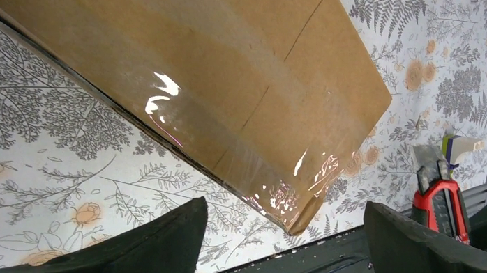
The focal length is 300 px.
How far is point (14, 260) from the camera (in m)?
0.234
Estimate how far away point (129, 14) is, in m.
0.104
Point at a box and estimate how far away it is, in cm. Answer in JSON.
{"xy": [241, 78], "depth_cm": 13.4}
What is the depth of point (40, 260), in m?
0.244
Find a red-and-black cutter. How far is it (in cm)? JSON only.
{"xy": [439, 212], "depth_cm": 19.0}
